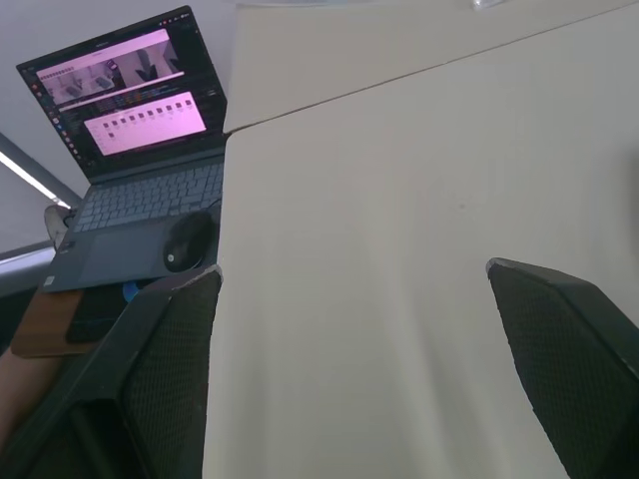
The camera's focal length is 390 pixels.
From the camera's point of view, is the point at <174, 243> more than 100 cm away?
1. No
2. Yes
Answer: 1
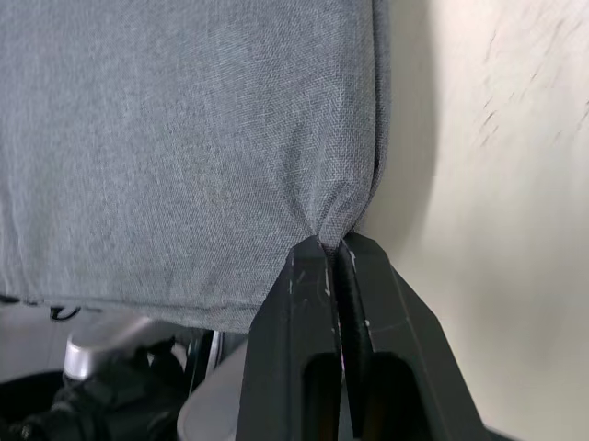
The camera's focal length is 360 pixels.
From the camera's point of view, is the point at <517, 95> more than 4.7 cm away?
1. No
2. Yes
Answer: 2
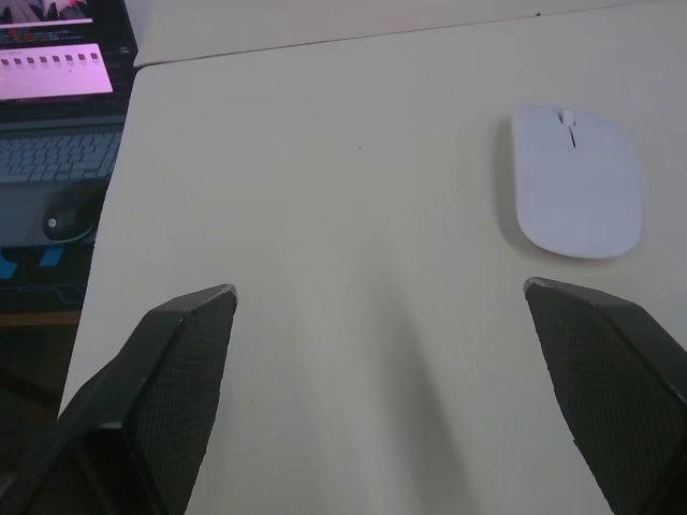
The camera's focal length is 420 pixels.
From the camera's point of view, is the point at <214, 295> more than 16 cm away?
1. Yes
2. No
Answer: 2
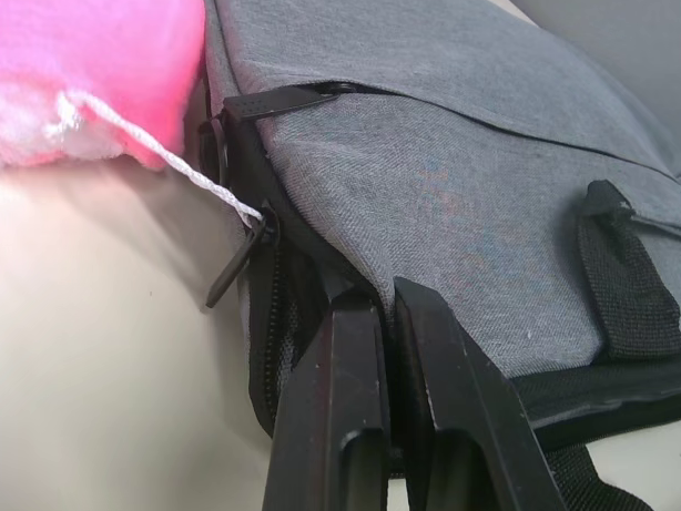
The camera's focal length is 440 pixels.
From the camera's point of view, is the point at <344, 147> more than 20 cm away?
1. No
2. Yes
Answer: 1
